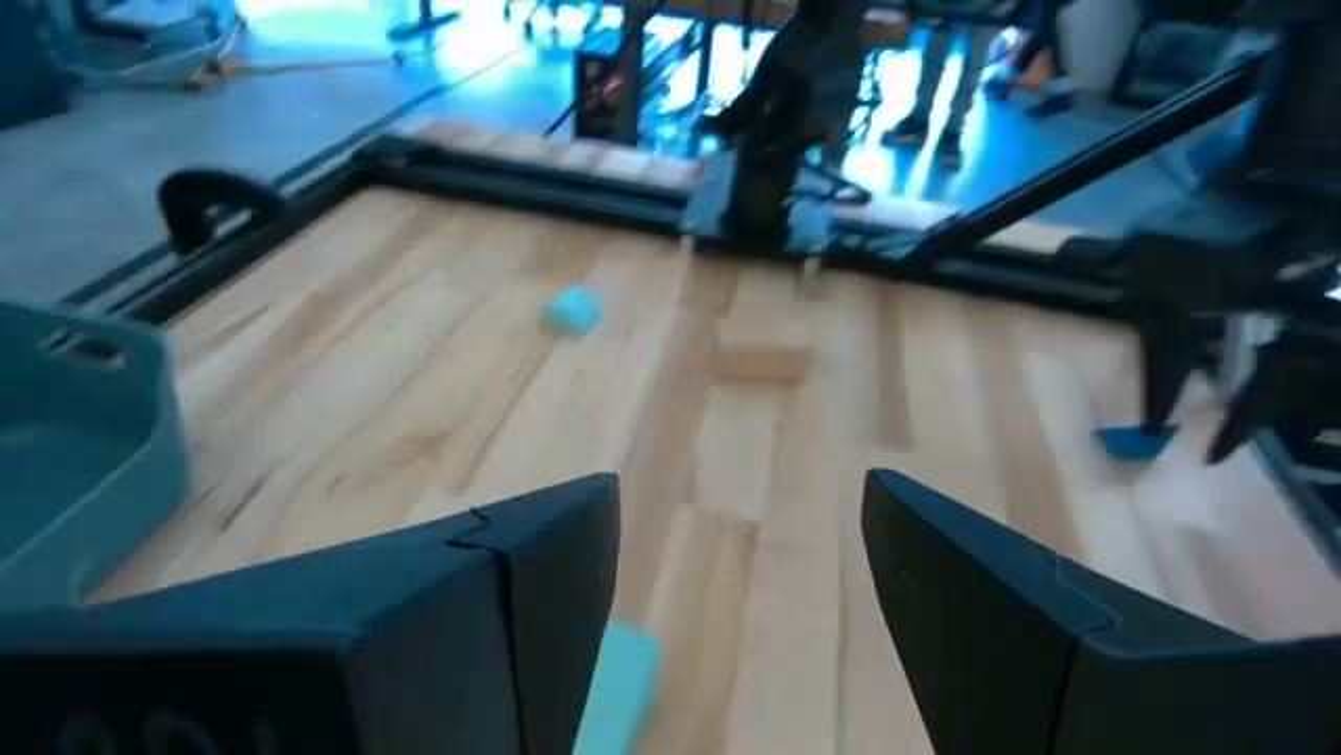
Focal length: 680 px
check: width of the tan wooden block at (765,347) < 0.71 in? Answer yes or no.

No.

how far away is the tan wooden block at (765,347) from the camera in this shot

I'd estimate 0.452 m.

